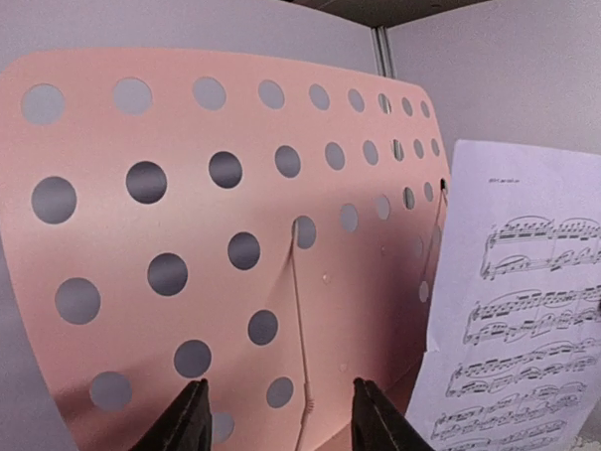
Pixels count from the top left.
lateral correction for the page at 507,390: Right 160 millimetres
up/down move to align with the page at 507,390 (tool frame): Down 97 millimetres
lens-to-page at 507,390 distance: 183 millimetres
